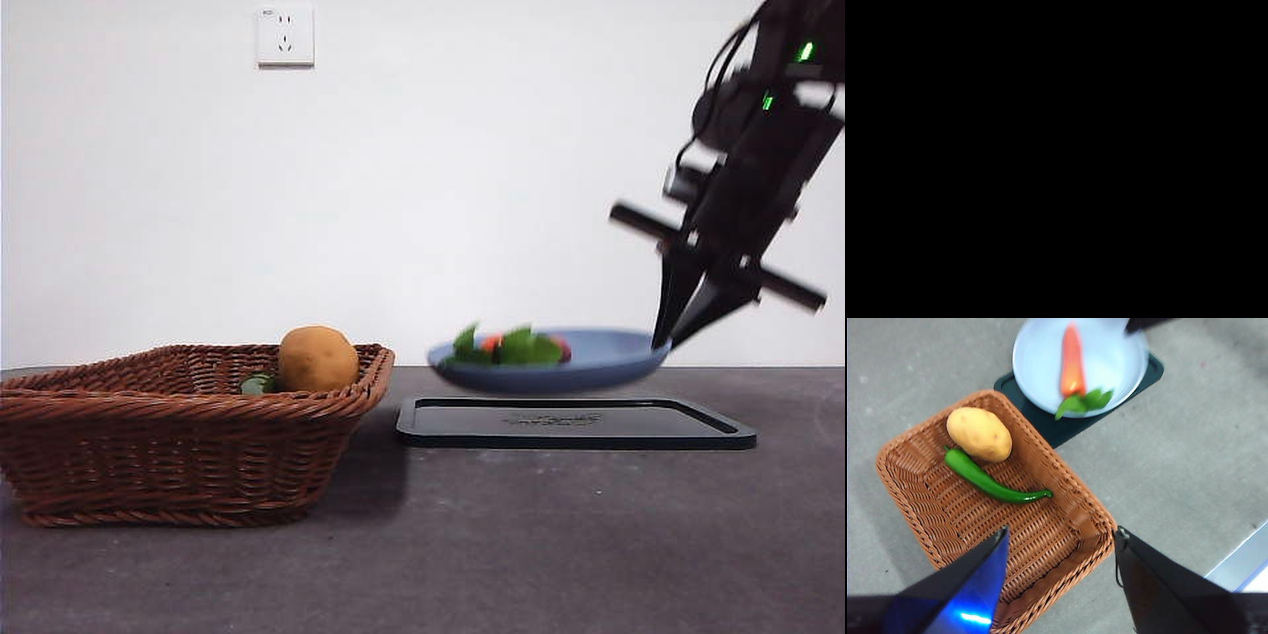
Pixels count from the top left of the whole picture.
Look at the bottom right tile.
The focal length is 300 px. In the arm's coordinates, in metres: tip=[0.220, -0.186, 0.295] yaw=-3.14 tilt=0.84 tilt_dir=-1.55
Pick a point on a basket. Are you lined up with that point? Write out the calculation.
Basket: pixel (909, 509)
Going straight down, the gripper lands at: (1068, 605)
Offset right in the picture ≈ -0.190 m
Offset up in the picture ≈ 0.101 m
Picture right, in the arm's axes = (cos(yaw), sin(yaw)) = (cos(-3.14), sin(-3.14)) = (-1.000, -0.002)
Picture up, in the arm's axes = (-sin(yaw), cos(yaw)) = (0.002, -1.000)
Move = offset right × picture right + offset up × picture up = -0.190 × (-1.000, -0.002) + 0.101 × (0.002, -1.000) = (0.190, -0.101) m
Goal = tip + move = (0.220, -0.186) + (0.190, -0.101) = (0.410, -0.287) m
Distance to move = √(0.190² + (-0.101)²) = 0.215 m
Lined up (within 0.02 m)? 0.215 ≥ 0.02, so no
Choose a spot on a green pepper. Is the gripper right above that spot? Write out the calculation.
Green pepper: pixel (988, 483)
Going straight down, the gripper lands at: (1068, 605)
Offset right in the picture ≈ -0.105 m
Offset up in the picture ≈ 0.146 m
Picture right, in the arm's axes = (cos(yaw), sin(yaw)) = (cos(-3.14), sin(-3.14)) = (-1.000, -0.002)
Picture up, in the arm's axes = (-sin(yaw), cos(yaw)) = (0.002, -1.000)
Move = offset right × picture right + offset up × picture up = -0.105 × (-1.000, -0.002) + 0.146 × (0.002, -1.000) = (0.105, -0.146) m
Goal = tip + move = (0.220, -0.186) + (0.105, -0.146) = (0.325, -0.332) m
Distance to move = √(0.105² + (-0.146)²) = 0.180 m
Lined up (within 0.02 m)? 0.180 ≥ 0.02, so no
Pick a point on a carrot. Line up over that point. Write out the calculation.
Carrot: pixel (1072, 360)
Going straight down, the gripper lands at: (1068, 605)
Offset right in the picture ≈ 0.011 m
Offset up in the picture ≈ 0.377 m
Picture right, in the arm's axes = (cos(yaw), sin(yaw)) = (cos(-3.14), sin(-3.14)) = (-1.000, -0.002)
Picture up, in the arm's axes = (-sin(yaw), cos(yaw)) = (0.002, -1.000)
Move = offset right × picture right + offset up × picture up = 0.011 × (-1.000, -0.002) + 0.377 × (0.002, -1.000) = (-0.010, -0.377) m
Goal = tip + move = (0.220, -0.186) + (-0.010, -0.377) = (0.210, -0.563) m
Distance to move = √((-0.010)² + (-0.377)²) = 0.377 m
Lined up to begin with (within 0.02 m)? 0.377 ≥ 0.02, so no
